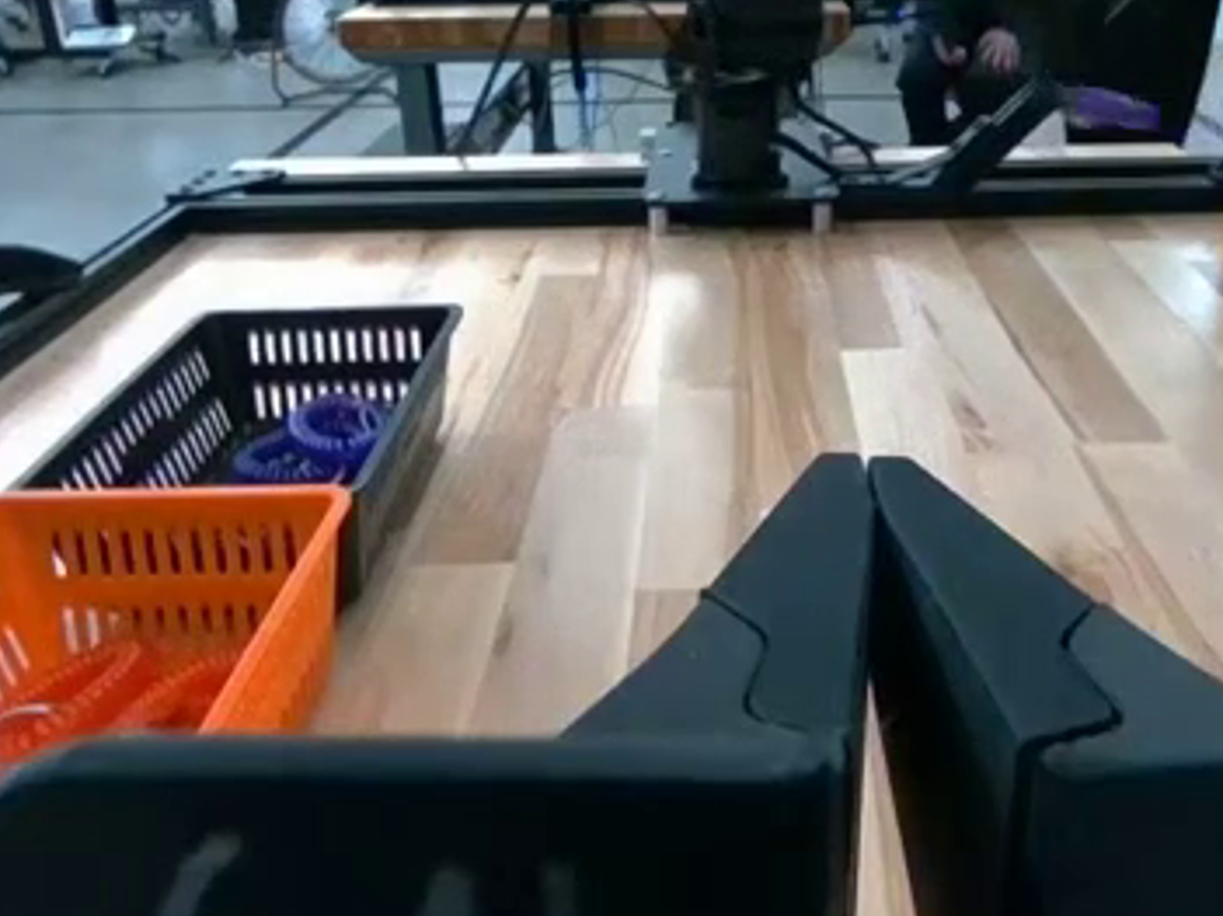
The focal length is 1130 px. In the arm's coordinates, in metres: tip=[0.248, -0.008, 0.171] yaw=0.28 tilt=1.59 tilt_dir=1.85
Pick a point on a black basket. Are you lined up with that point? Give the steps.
Black basket: at (256, 360)
Spot straight below the gripper: below the image
Error right in the image ≈ -0.241 m
Error up in the image ≈ 0.356 m
Image right, in the arm's axes = (cos(yaw), sin(yaw)) = (cos(0.28), sin(0.28)) = (0.961, 0.276)
Image up, in the arm's axes = (-sin(yaw), cos(yaw)) = (-0.276, 0.961)
Move = error right * image right + error up * image up = -0.241 * (0.961, 0.276) + 0.356 * (-0.276, 0.961) = (-0.330, 0.276) m
Target = tip + move = (0.248, -0.008) + (-0.330, 0.276) = (-0.082, 0.268) m
Distance to move = sqrt((-0.330)^2 + 0.276^2) = 0.430 m
Lined up (within 0.02 m)? 0.430 >= 0.02, so no
